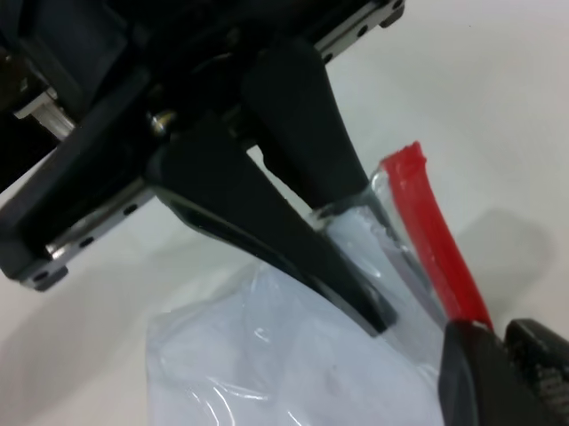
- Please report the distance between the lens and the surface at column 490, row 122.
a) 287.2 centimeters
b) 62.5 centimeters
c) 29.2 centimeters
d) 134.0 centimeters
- c
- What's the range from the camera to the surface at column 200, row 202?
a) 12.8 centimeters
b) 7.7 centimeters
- a
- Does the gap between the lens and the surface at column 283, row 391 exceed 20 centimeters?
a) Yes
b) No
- a
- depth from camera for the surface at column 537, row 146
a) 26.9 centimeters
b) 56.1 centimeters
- a
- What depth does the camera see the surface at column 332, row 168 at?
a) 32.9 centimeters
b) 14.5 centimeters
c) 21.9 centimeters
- b
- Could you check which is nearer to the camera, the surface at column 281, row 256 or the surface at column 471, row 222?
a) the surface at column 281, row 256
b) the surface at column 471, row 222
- a
